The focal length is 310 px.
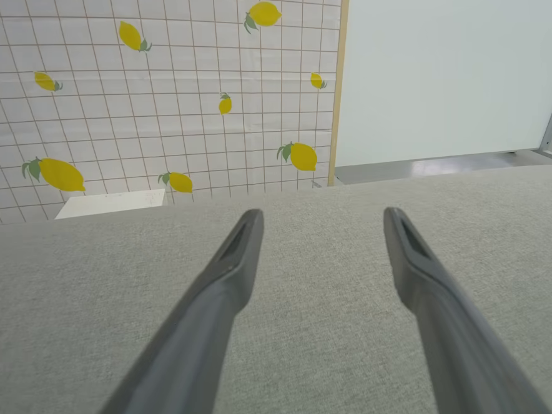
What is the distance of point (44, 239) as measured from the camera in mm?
278

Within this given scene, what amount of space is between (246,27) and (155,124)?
0.306m

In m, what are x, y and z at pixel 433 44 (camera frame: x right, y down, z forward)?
(0.518, -0.538, 0.921)

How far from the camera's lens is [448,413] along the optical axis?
5.7 cm

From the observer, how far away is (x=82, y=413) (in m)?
0.150

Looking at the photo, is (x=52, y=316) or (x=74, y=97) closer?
(x=52, y=316)

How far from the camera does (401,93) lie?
3.243 feet

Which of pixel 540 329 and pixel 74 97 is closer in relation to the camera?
pixel 540 329

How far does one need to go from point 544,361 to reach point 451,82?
1114mm

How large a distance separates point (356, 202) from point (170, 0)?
0.597 m

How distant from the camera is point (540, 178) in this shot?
0.399 meters

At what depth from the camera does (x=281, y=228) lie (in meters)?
0.276

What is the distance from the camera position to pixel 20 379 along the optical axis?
16.5 centimetres

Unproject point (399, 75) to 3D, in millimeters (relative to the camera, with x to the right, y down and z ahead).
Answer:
(411, -440, 954)

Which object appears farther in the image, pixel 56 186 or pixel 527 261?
pixel 56 186

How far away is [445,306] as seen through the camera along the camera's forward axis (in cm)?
6.7

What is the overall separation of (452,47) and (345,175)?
0.570 metres
